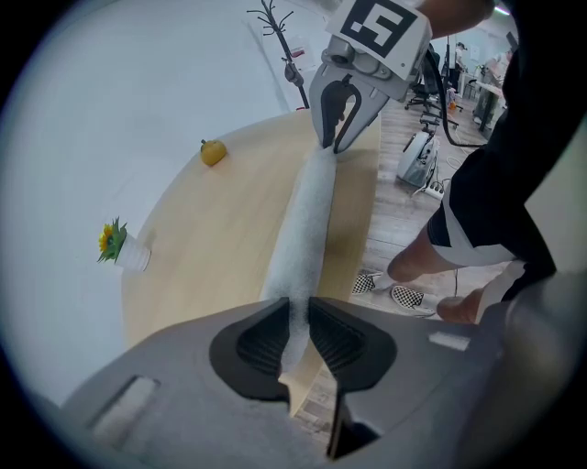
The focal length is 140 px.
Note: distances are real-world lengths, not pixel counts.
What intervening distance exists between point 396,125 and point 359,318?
2275mm

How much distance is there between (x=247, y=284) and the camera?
163mm

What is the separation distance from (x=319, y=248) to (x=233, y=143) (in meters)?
0.568

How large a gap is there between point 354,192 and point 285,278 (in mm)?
139

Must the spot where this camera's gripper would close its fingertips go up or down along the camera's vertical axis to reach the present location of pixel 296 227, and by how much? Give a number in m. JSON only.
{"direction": "up", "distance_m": 0.058}

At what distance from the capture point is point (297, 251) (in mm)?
138

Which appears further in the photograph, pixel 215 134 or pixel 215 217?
pixel 215 134

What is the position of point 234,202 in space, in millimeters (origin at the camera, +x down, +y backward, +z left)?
(-56, -255, 120)

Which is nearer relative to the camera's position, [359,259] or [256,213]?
[359,259]

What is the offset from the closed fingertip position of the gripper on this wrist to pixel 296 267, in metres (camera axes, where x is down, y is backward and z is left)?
(-0.018, -0.023, 0.007)

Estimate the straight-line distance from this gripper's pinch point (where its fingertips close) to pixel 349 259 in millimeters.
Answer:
61

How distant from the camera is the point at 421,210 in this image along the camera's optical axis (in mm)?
790

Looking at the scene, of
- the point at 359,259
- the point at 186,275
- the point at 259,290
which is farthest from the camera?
the point at 186,275

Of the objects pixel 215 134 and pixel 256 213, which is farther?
pixel 215 134

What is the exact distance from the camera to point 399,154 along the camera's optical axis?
1.072m

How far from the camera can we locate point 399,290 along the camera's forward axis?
2.040ft

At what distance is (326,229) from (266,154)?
0.266 meters

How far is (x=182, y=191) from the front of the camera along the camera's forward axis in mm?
430

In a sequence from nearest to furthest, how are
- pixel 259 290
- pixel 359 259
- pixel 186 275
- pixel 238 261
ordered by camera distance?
1. pixel 359 259
2. pixel 259 290
3. pixel 238 261
4. pixel 186 275

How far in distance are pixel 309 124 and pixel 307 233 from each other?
1.154 ft

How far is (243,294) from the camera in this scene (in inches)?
6.23

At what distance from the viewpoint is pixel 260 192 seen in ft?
0.781

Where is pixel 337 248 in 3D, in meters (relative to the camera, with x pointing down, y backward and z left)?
(0.019, -0.148, -0.047)

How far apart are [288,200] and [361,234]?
11.5 centimetres

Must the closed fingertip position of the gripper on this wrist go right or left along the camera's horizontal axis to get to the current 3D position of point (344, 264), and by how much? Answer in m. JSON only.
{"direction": "right", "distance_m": 0.043}

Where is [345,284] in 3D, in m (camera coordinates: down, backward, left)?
(0.053, -0.129, -0.050)

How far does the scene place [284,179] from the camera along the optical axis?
0.234m
